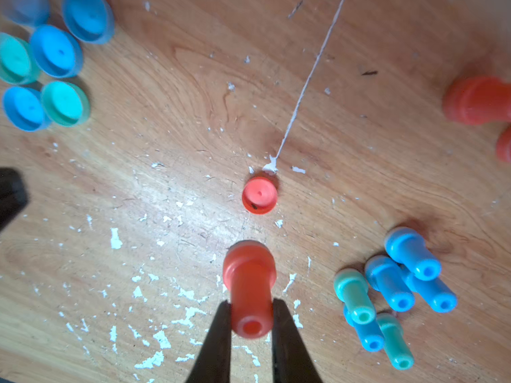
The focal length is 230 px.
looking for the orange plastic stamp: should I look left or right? right
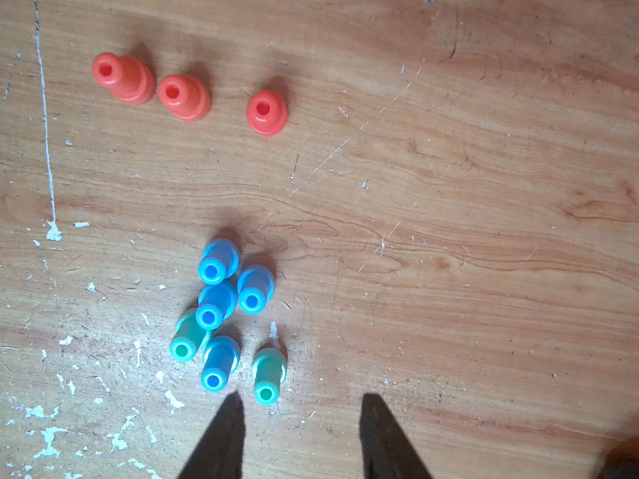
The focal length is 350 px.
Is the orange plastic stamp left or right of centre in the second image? left
